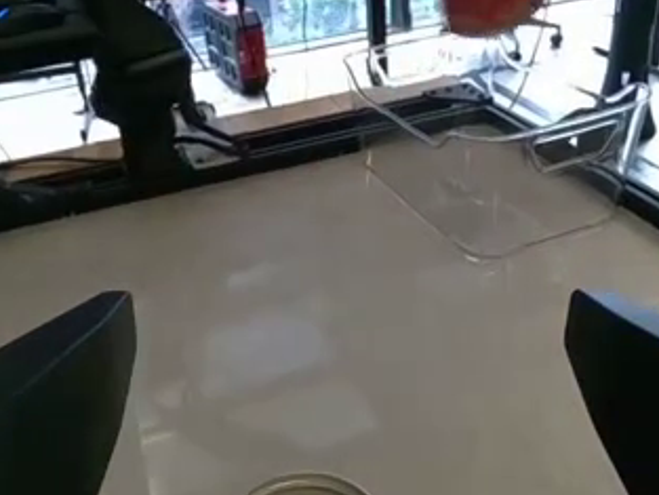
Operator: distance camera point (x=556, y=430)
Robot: 39.8cm
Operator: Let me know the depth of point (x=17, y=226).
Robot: 64.9cm
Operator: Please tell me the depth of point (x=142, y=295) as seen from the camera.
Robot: 53.7cm
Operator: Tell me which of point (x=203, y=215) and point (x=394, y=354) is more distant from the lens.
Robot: point (x=203, y=215)
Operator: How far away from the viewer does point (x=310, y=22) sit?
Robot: 329.5cm
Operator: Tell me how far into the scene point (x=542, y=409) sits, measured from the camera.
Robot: 41.3cm
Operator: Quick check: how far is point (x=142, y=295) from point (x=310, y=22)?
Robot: 298.6cm
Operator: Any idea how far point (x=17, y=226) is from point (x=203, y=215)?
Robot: 18.3cm
